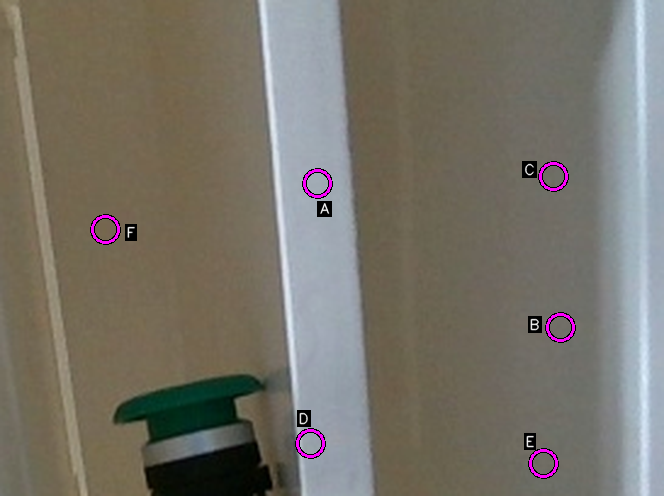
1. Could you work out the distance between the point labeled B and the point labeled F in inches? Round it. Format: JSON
{"result_in": 11}
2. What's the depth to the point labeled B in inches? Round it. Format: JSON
{"result_in": 8}
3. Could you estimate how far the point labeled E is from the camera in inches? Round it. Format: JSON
{"result_in": 9}
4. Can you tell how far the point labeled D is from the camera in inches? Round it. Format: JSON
{"result_in": 6}
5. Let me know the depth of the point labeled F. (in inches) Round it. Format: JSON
{"result_in": 18}
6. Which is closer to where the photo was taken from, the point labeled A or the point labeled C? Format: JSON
{"result": "point labeled A"}
